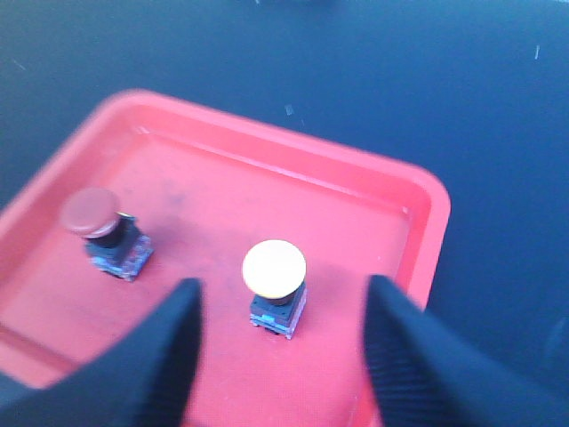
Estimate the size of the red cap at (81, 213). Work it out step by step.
Actual size ~ 3.9 cm
Endpoints: (60, 213), (116, 213)
Size in pixels = 116 - 60 = 56 px
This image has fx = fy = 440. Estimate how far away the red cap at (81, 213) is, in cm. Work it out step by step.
Depth = focal length * actual size / size in pixels = 440 * 3.9 / 56 = 30.6 cm
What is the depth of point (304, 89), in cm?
49.6
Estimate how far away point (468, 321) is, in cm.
32.8
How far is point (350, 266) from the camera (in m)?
0.357
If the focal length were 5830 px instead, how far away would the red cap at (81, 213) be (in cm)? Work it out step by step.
Depth = focal length * actual size / size in pixels = 5830 * 3.9 / 56 = 406.0 cm
